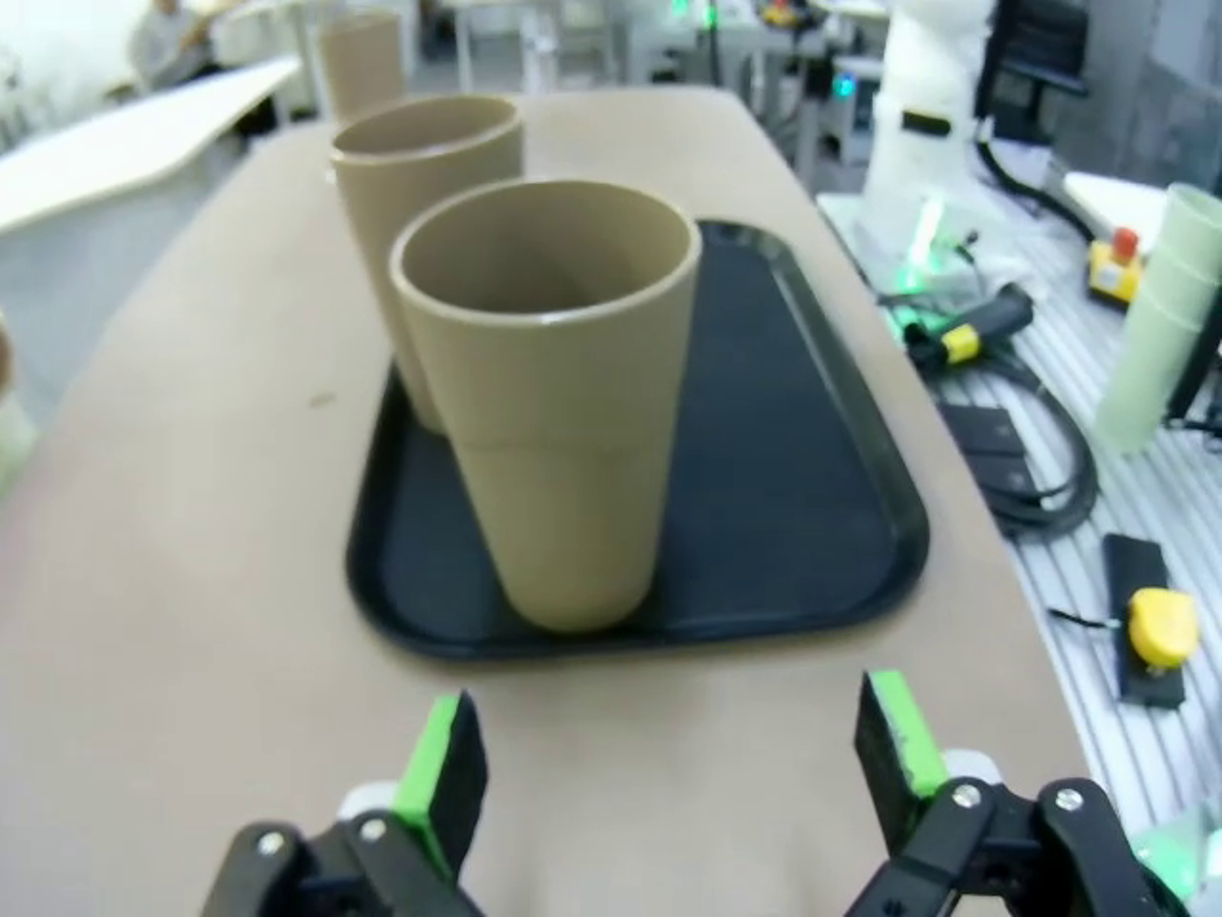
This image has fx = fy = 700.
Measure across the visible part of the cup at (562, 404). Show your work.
Real size ≈ 7.2 cm
Edges: (431, 385), (674, 420)
Size in pixels = √((674 − 431)² + (420 − 385)²) = 246 px
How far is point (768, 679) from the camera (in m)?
0.258
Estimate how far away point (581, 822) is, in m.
0.222
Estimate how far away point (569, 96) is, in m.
0.772
